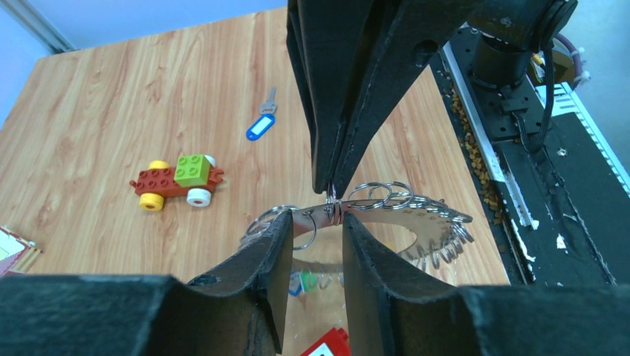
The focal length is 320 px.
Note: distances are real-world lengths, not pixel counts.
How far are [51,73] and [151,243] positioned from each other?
18.14 inches

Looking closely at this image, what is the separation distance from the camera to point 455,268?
0.318 metres

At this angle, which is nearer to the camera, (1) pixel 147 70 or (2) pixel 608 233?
(2) pixel 608 233

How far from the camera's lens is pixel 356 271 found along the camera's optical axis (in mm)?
91

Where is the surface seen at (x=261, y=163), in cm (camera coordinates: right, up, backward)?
(-7.6, 2.3, -41.7)

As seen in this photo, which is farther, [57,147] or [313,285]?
[57,147]

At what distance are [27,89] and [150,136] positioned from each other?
0.320 meters

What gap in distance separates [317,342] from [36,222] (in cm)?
41.9

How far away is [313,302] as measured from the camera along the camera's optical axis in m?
0.323

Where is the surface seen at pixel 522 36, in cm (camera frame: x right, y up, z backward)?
(20.0, 14.4, -31.5)

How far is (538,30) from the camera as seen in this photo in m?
0.309

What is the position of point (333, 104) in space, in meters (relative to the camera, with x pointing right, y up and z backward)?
(0.005, 0.027, -0.112)

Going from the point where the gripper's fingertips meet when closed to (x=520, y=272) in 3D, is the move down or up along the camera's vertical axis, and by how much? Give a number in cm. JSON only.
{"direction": "down", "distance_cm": 7.2}

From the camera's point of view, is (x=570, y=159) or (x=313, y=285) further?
(x=570, y=159)

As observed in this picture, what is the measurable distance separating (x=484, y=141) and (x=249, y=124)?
0.308m

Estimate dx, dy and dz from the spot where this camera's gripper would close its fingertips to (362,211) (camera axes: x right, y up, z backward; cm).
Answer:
(2.2, 0.2, -0.7)

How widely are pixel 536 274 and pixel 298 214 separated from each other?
0.906 feet

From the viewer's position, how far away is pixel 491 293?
0.112 feet

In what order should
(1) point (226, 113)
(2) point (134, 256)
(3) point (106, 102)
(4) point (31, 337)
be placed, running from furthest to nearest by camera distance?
(3) point (106, 102)
(1) point (226, 113)
(2) point (134, 256)
(4) point (31, 337)

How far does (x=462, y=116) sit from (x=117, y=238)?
0.467 m

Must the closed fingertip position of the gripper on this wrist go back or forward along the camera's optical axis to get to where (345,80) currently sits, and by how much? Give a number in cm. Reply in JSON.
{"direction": "back", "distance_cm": 4.5}

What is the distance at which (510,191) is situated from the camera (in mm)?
349

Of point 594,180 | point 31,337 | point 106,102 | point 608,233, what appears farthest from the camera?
point 106,102

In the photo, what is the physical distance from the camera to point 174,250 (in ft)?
1.235

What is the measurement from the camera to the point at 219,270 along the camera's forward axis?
0.083 m

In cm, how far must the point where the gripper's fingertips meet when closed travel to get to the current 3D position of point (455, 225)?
7.5

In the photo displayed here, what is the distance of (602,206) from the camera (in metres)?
0.321
